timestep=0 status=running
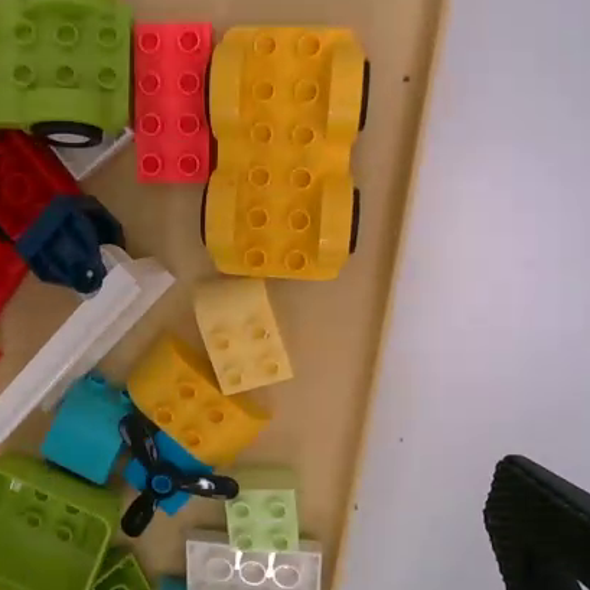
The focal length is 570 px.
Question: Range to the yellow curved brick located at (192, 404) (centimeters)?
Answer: 24.6

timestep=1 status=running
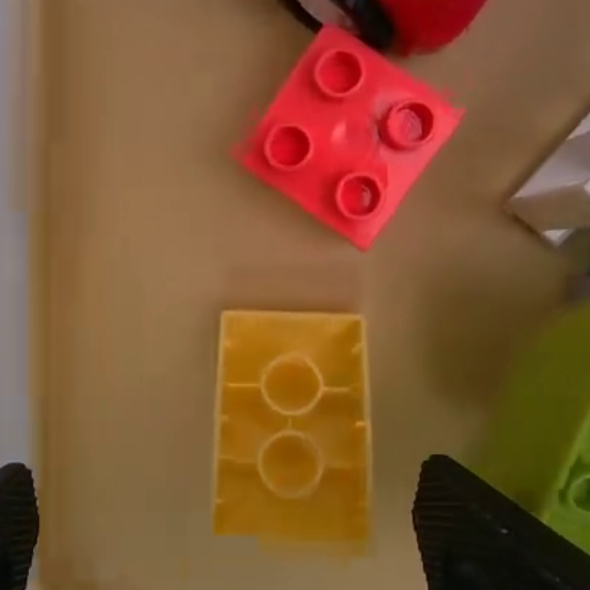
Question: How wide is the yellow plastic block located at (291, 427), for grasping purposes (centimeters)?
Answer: 3.2

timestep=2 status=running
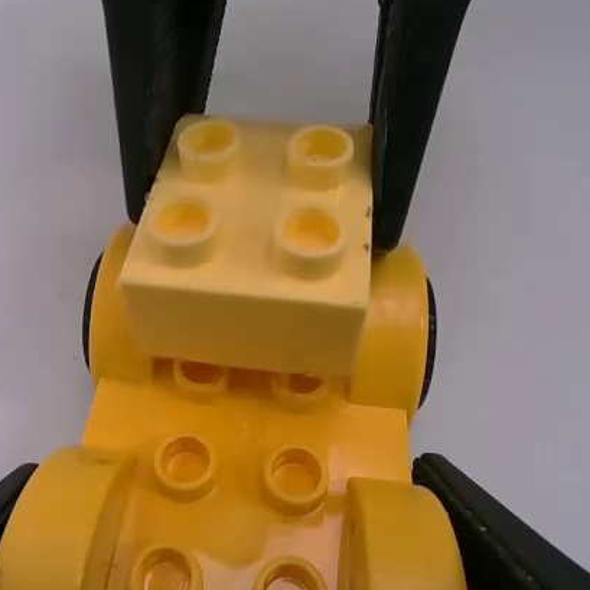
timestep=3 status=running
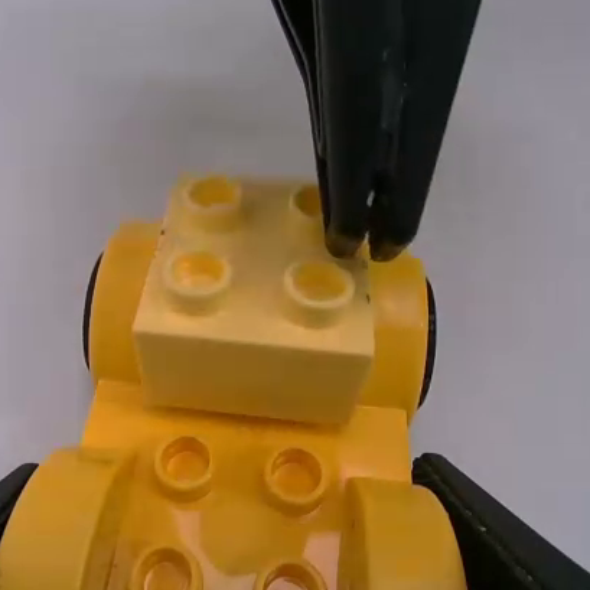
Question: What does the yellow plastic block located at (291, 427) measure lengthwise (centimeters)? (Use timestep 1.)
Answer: 4.9

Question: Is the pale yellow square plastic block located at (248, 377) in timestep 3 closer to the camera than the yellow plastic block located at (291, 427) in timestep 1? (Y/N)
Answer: Y

